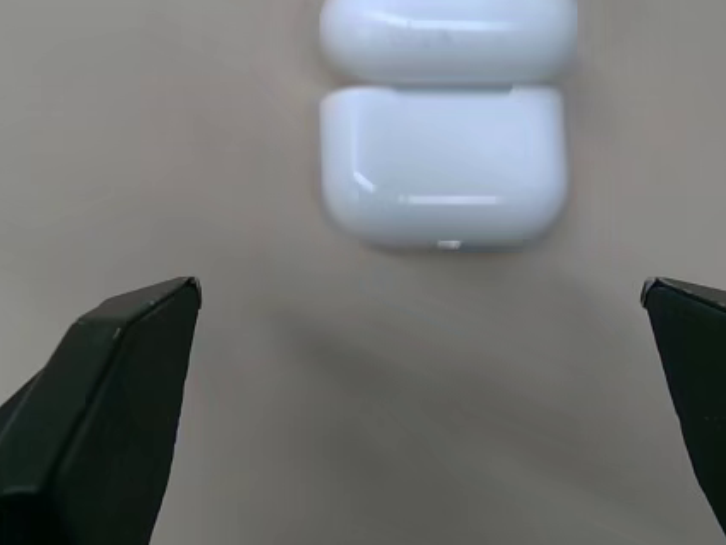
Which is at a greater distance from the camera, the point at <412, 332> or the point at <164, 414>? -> The point at <412, 332>.
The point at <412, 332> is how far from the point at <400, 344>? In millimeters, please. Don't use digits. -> Three millimetres.
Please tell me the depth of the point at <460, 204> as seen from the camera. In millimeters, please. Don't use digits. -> One hundred twenty-eight millimetres.
